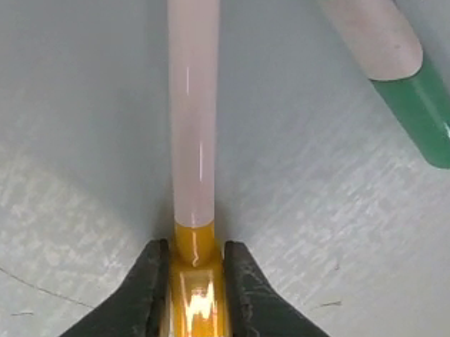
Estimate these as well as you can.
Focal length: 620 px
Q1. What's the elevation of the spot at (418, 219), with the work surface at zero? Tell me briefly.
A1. It's 0 mm up.

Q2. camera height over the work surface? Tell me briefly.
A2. The camera is at 117 mm.

